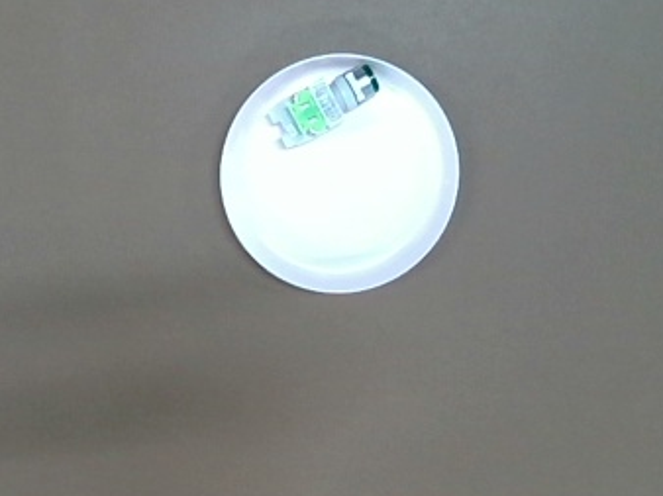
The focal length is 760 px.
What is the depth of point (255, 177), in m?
0.60
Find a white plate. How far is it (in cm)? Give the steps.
Pixel: (338, 214)
Edges: (220, 172), (458, 172)
Span in pixels = 458 − 220 = 238 px
True span ≈ 18.4 cm
Distance = focal length × true span ÷ span in pixels = 760 × 18.4 ÷ 238 = 58.8 cm
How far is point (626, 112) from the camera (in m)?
0.59
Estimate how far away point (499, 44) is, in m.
0.59
